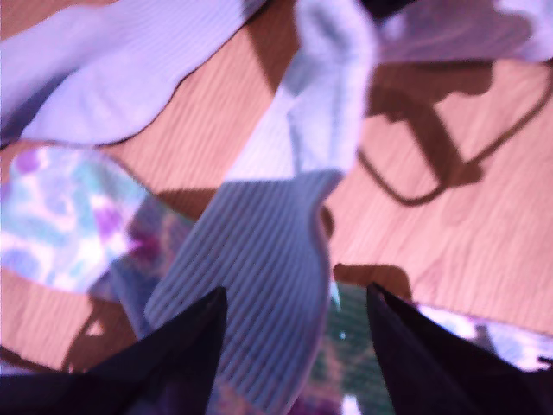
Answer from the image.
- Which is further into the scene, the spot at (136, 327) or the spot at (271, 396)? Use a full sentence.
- Of the pair the spot at (136, 327) and the spot at (271, 396), the one farther out is the spot at (136, 327).
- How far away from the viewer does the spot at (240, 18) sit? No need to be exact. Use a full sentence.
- The spot at (240, 18) lies at roughly 23 centimeters from the camera.
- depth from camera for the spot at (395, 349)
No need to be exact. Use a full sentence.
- The range from the camera to the spot at (395, 349) is 11 centimeters.
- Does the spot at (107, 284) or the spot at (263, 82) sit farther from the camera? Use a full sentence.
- Of the spot at (107, 284) and the spot at (263, 82), the camera is farther from the spot at (263, 82).
